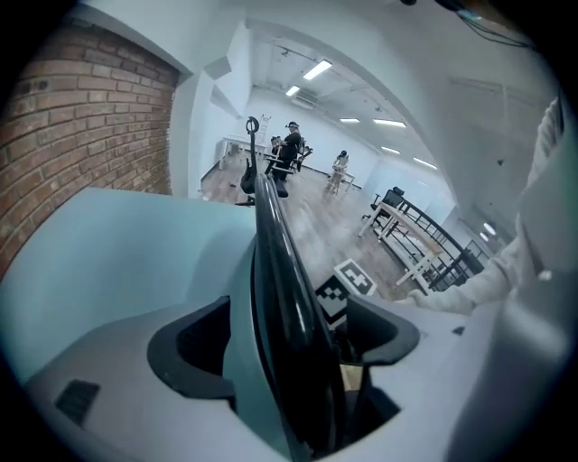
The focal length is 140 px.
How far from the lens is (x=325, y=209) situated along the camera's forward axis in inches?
123.64

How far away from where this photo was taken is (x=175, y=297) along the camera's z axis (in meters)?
0.21

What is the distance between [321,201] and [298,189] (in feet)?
2.52

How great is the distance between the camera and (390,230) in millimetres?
2847

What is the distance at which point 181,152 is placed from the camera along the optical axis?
1.00 m

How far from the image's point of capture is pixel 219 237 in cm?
36.4

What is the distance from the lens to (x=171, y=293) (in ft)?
0.68

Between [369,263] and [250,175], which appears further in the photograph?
[369,263]

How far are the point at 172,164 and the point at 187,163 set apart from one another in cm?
15.8

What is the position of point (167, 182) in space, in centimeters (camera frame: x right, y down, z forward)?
(-123.5, -48.6, 108.0)

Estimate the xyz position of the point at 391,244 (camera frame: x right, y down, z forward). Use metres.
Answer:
(2.371, 0.321, 2.698)

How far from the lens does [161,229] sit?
0.30m

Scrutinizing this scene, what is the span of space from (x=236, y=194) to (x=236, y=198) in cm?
18.1

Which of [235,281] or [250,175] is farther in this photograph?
[250,175]

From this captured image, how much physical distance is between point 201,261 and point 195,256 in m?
0.02

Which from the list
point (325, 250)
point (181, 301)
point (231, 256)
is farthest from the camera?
point (325, 250)

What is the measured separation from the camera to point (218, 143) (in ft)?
8.95

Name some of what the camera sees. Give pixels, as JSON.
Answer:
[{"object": "brick wall", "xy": [82, 117]}, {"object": "pale blue table", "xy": [117, 252]}]
